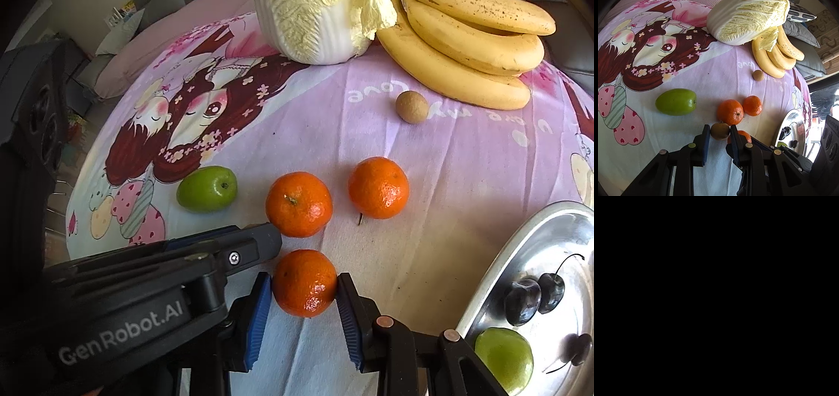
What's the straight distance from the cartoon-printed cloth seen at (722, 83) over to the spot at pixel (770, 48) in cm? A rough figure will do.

11 cm

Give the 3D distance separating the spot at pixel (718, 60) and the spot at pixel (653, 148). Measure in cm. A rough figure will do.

18 cm

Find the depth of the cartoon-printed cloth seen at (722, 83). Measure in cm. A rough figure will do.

16 cm

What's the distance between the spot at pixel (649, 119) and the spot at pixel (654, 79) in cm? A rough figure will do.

6 cm

